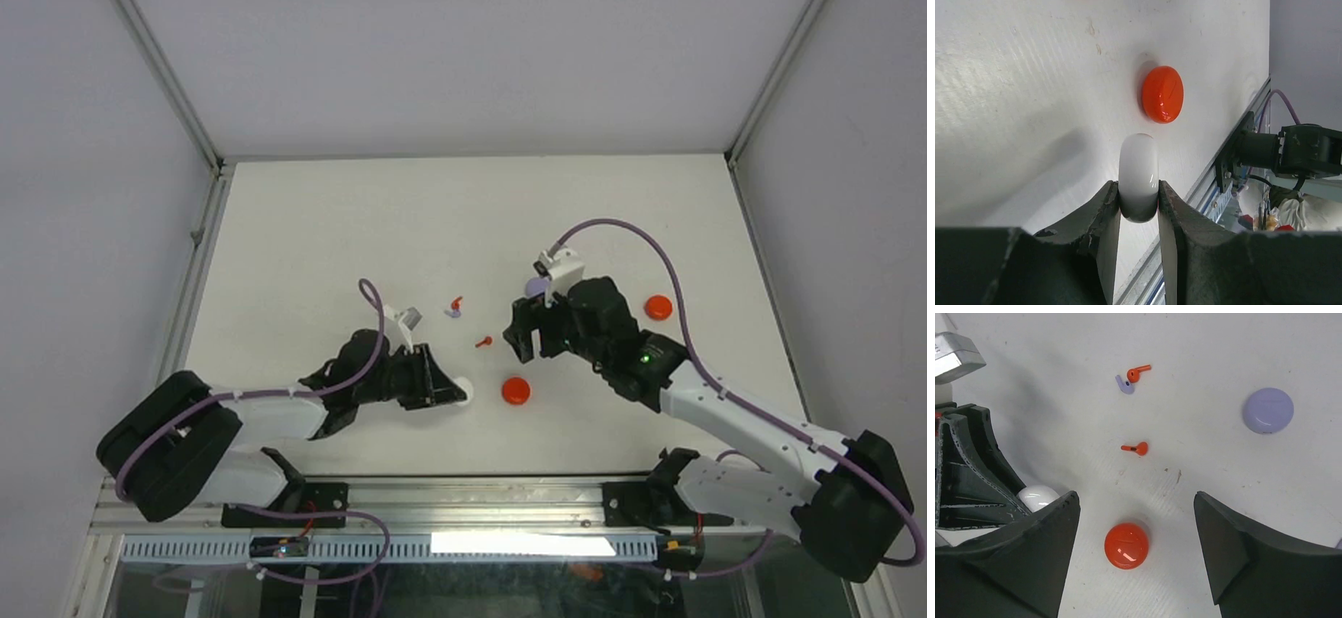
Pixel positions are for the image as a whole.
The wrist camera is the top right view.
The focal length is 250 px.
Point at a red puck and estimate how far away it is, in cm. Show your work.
Position in the image: (1161, 94)
Opposite edges: (1162, 65), (1162, 123)
Size in the image = 123 − 65 = 58 px
True size ≈ 4.8 cm
Distance from the camera = focal length × true size / size in the image = 250 × 4.8 / 58 = 20.7 cm
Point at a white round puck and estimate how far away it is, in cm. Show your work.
Position in the image: (1138, 172)
Opposite edges: (1138, 133), (1138, 222)
Size in the image = 222 − 133 = 89 px
True size ≈ 4.6 cm
Distance from the camera = focal length × true size / size in the image = 250 × 4.6 / 89 = 12.9 cm
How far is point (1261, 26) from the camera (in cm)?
49.7
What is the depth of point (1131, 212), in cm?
12.5
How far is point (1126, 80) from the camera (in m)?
0.193
